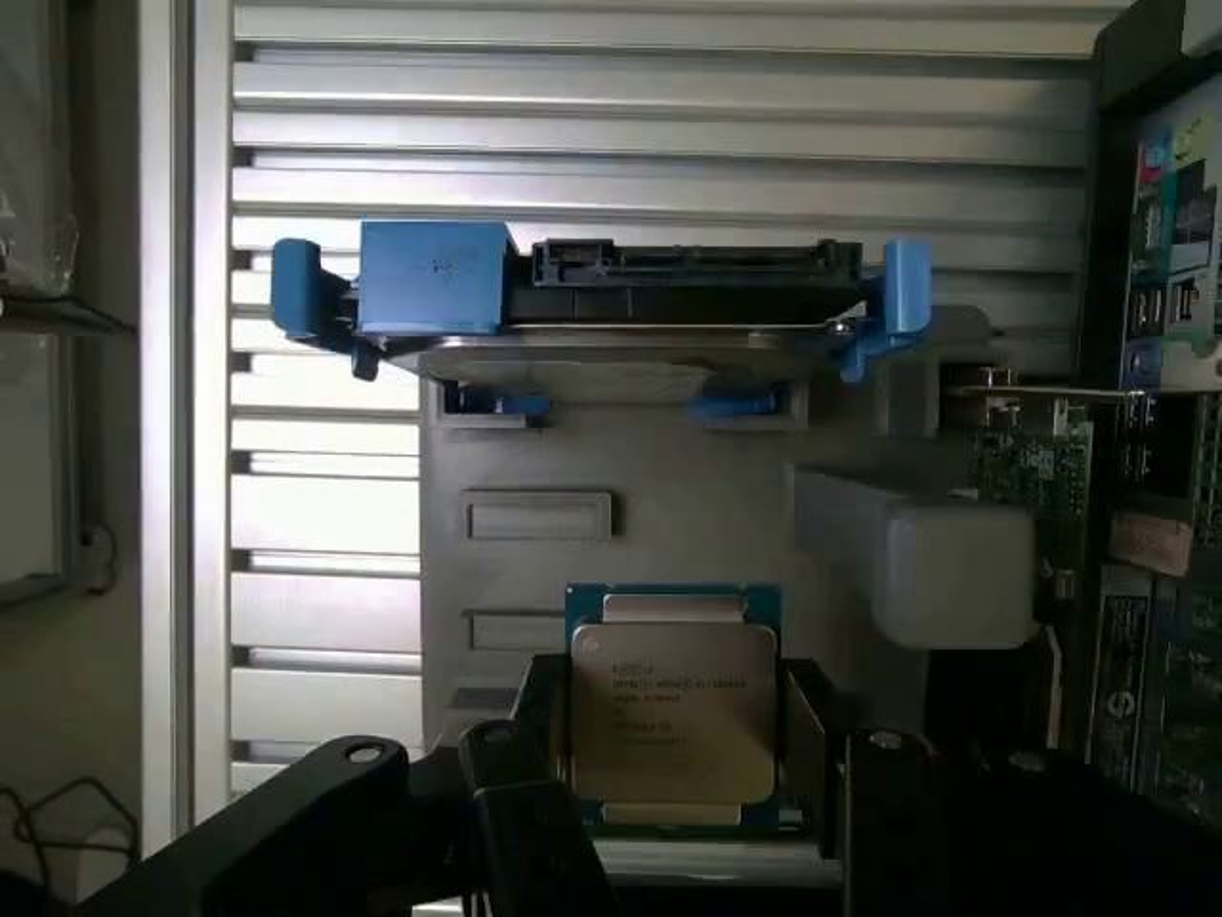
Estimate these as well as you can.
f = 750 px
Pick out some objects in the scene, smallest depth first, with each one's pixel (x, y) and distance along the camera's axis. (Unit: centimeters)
1. blue hard drive caddy: [421, 287], 13.3 cm
2. white plastic block: [949, 575], 14.9 cm
3. green circuit board: [1045, 472], 22.0 cm
4. green circuit board: [1182, 694], 25.8 cm

